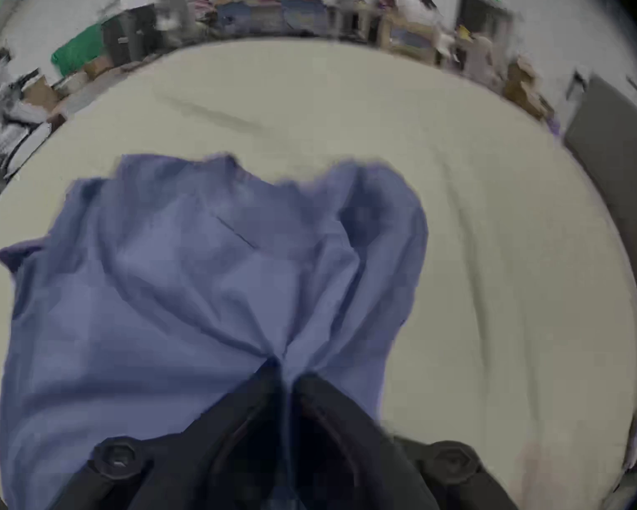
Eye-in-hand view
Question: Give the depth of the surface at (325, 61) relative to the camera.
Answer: Depth: 493 mm.

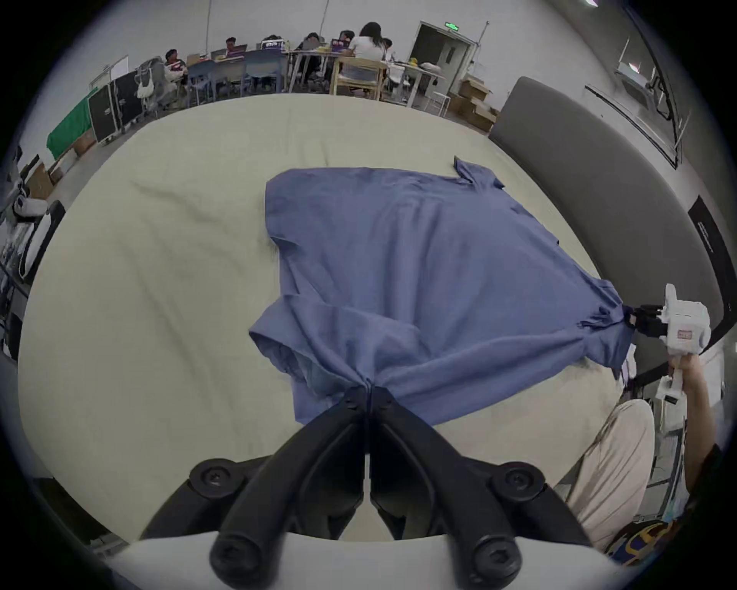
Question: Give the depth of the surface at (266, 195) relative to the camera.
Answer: Depth: 286 mm.

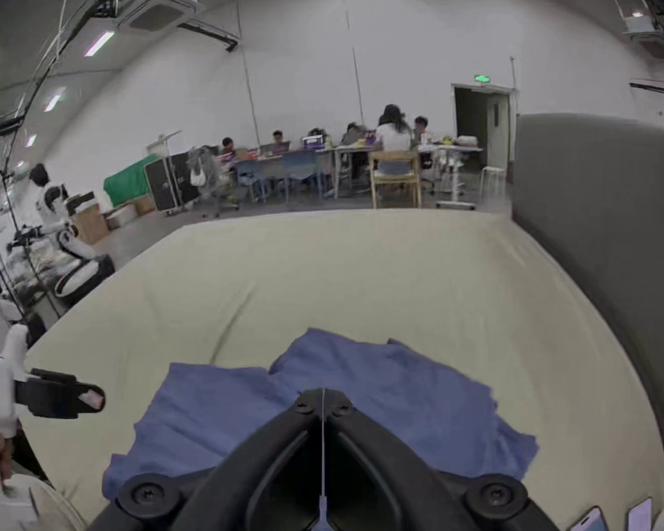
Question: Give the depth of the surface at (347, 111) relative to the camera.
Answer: Depth: 4975 mm.

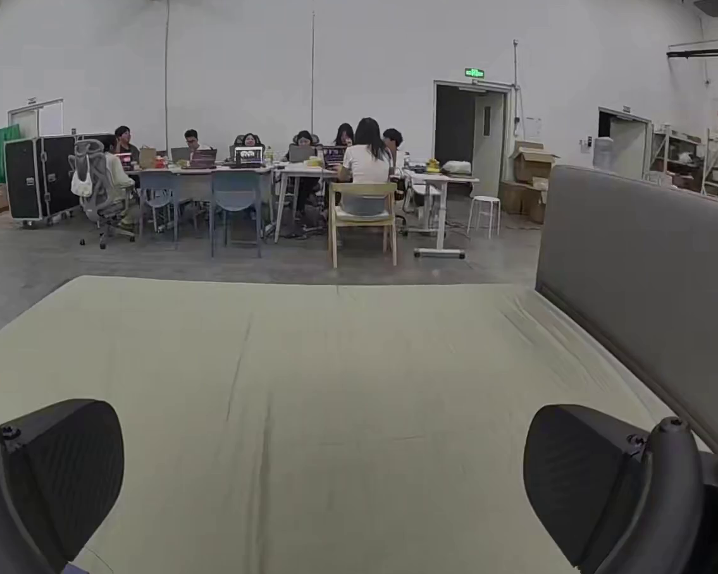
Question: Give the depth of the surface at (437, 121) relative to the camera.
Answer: Depth: 6236 mm.

